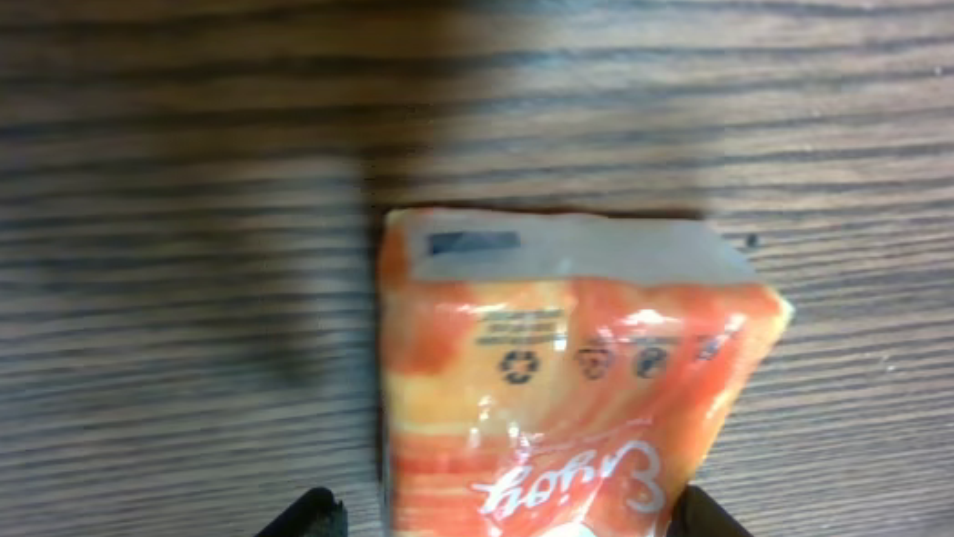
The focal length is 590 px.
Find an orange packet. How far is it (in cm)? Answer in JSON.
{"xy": [583, 328], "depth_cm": 7.7}
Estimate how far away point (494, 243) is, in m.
0.083
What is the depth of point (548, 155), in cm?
8.7
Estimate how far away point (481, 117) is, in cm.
8.3
